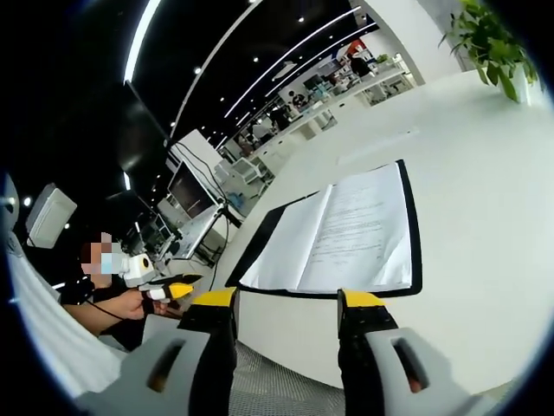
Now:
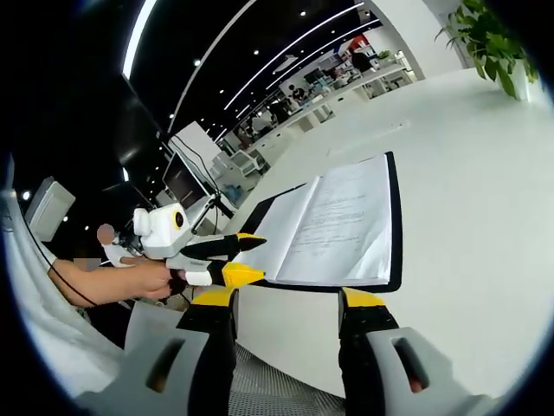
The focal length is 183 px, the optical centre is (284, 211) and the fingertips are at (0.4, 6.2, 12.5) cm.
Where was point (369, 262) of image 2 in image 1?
[392, 269]
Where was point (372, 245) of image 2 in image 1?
[394, 252]
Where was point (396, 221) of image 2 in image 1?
[413, 227]
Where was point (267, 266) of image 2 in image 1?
[286, 276]
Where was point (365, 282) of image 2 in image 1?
[390, 287]
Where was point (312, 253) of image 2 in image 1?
[334, 262]
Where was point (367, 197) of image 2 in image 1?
[384, 205]
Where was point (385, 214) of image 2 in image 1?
[403, 221]
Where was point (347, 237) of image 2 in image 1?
[368, 245]
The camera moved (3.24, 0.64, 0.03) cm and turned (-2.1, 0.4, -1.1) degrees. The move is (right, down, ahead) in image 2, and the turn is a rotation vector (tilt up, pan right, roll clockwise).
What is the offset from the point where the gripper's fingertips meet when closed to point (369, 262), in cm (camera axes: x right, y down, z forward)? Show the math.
Same point in image 1: (392, 269)
Lens distortion: too large to triangulate
Depth by eye ≈ 19.9 cm
Right of the camera ≈ 10.3 cm
Down from the camera ≈ 6.2 cm
From the fingertips = (right, down, depth) - fingertips = (10.3, 6.2, 19.9) - (0.4, 6.2, 12.5) = (9.9, 0.0, 7.4) cm
Between the fingers? no
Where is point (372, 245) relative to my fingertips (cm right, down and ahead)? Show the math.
Same point in image 1: (394, 252)
Lens distortion: too large to triangulate
Depth by eye ≈ 21.4 cm
Right of the camera ≈ 11.4 cm
Down from the camera ≈ 4.4 cm
From the fingertips = (right, down, depth) - fingertips = (11.4, 4.4, 21.4) - (0.4, 6.2, 12.5) = (11.0, -1.8, 8.9) cm
Between the fingers? no
